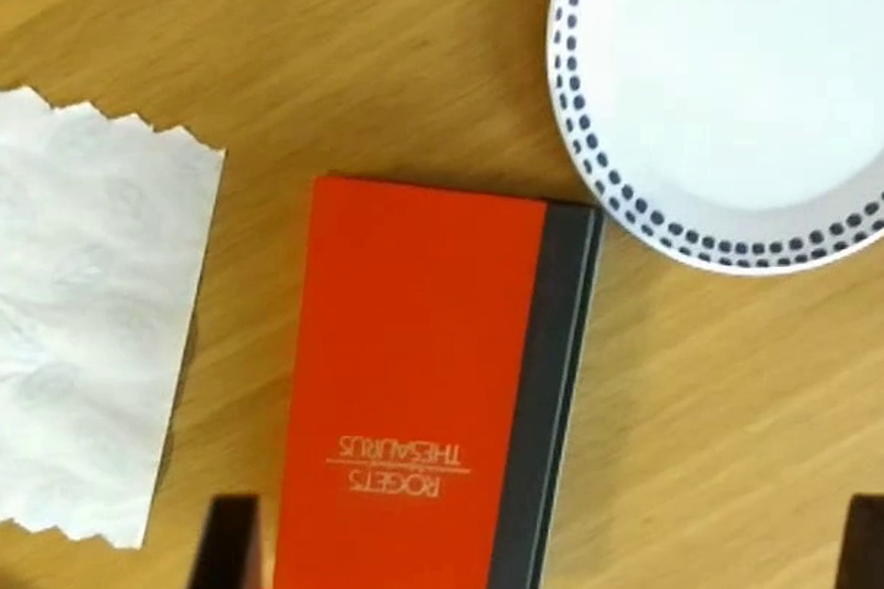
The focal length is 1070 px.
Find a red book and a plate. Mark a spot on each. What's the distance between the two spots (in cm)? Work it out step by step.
Red book: pixel (450, 271), depth ≈ 58.0 cm
Plate: pixel (781, 16), depth ≈ 60.0 cm
Offset in the image plane ≈ 23.7 cm
Depth offset = 60.0 - 58.0 = 2.0 cm
Total distance = √(offset in the image plane² + depth offset²) = √(23.7² + 2.0²) = 23.8 cm
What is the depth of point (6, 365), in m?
0.610
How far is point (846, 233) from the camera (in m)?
0.627
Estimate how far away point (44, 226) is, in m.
0.591
